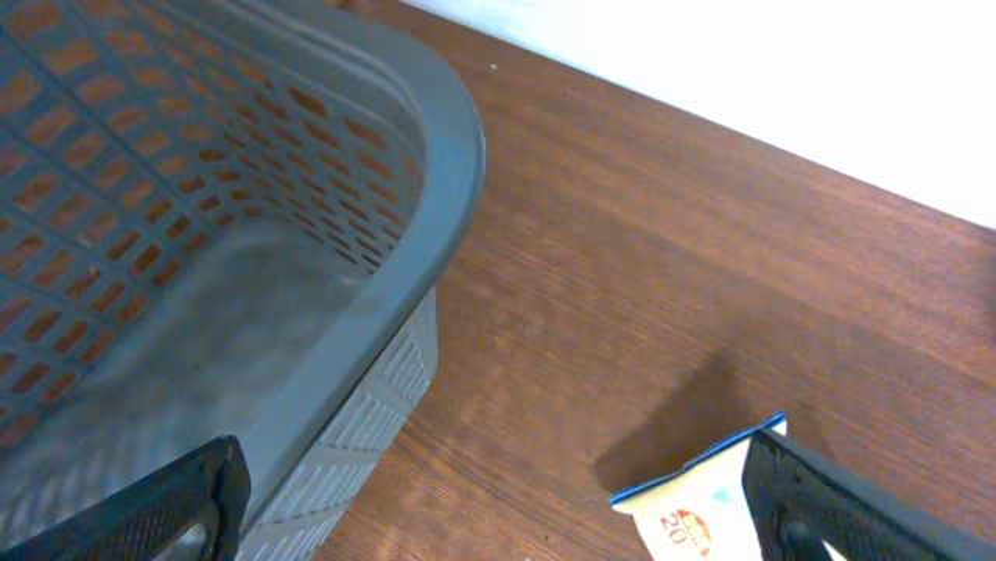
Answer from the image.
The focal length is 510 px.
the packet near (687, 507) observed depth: 36 centimeters
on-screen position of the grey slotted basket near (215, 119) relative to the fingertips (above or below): Above
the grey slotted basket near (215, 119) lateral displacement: Left 19 centimeters
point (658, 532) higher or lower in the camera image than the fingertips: Lower
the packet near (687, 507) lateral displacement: Right 13 centimeters
